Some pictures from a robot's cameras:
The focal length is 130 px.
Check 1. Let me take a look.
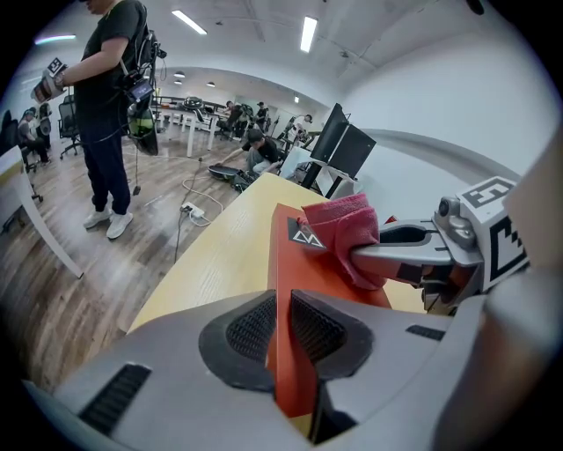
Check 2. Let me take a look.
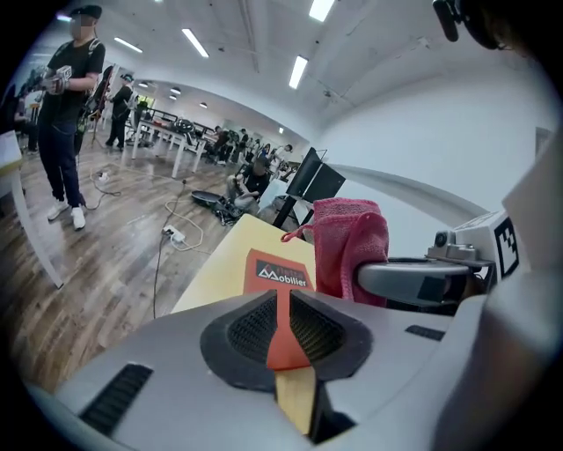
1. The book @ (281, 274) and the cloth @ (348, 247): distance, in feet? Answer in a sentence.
The distance is about 0.8 feet.
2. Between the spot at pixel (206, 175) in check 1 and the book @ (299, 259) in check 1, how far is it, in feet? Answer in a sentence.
The distance is about 6.4 feet.
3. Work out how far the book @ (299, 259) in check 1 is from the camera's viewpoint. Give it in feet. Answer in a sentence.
It's roughly 0.5 feet from the lens.
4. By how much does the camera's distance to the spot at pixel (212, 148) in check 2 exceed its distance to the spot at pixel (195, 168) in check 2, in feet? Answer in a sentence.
The spot at pixel (212, 148) in check 2 is farther by 2.8 feet.
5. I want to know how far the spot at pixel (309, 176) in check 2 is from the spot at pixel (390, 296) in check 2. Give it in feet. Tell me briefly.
Approximately 4.6 feet.
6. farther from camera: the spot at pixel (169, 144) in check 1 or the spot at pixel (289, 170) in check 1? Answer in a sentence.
It would be the spot at pixel (169, 144) in check 1.
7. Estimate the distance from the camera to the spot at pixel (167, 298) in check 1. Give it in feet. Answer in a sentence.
It's about 0.3 feet away.
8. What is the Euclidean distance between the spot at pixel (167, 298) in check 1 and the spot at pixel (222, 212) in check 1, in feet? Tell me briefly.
Straight line: 0.5 feet.
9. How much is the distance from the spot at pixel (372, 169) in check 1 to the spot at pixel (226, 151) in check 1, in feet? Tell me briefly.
About 9.6 feet.
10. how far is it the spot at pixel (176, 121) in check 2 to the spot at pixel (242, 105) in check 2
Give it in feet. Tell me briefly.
Just about 10.4 feet.
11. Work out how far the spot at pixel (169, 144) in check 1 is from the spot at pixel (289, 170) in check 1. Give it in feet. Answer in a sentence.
It comes to 8.7 feet.
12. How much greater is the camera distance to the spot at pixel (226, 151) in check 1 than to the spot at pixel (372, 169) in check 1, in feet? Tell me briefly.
Estimated 4.1 feet.
